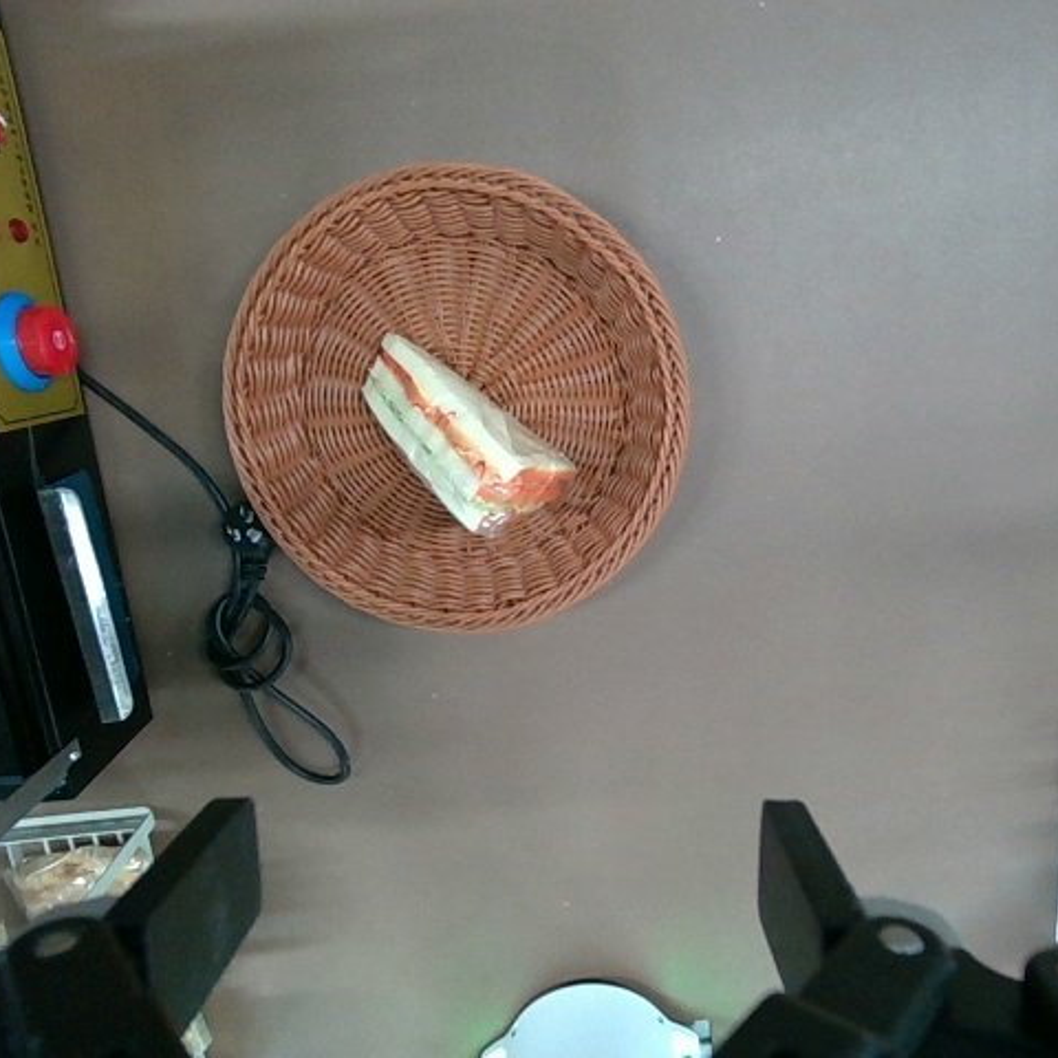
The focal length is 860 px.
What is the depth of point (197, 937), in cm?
12.5
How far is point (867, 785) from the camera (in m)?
0.679
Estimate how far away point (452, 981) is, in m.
0.721
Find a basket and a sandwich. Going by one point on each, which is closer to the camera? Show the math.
Basket: at (311, 472), depth ≈ 58.2 cm
Sandwich: at (459, 433), depth ≈ 49.5 cm
Compare the depths: 49.5 < 58.2
Answer: sandwich
